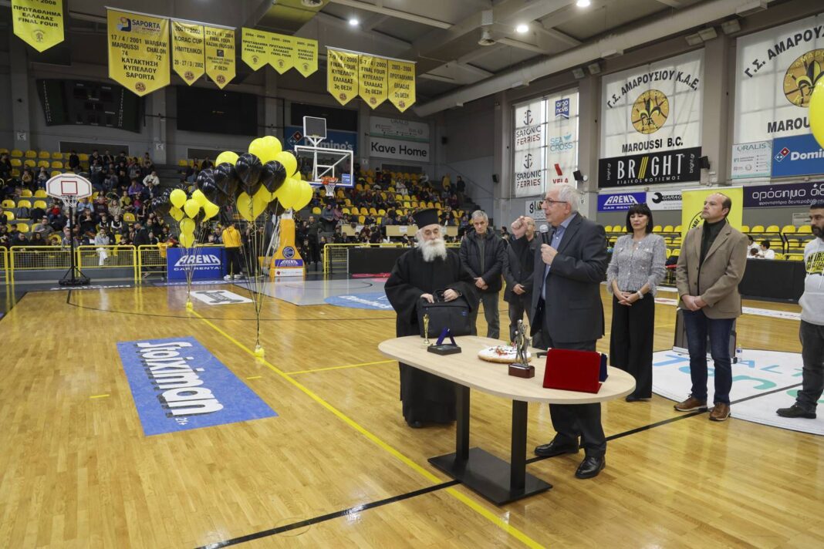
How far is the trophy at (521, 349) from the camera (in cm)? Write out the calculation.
Edge pixels: (523, 320), (515, 377)
Physical span ≈ 29.2 cm
Span in the image = √((523 - 515)² + (377 - 320)²) = 58 px
Focal length ≈ 540 px
Distance from the camera = focal length × physical span / span in the image = 540 × 29.2 / 58 = 271.9 cm
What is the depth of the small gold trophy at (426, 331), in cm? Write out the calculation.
Edge pixels: (425, 313), (427, 345)
Physical span ≈ 20.7 cm
Span in the image = √((427 - 425)² + (345 - 313)²) = 32 px
Distance from the camera = focal length × physical span / span in the image = 540 × 20.7 / 32 = 349.3 cm
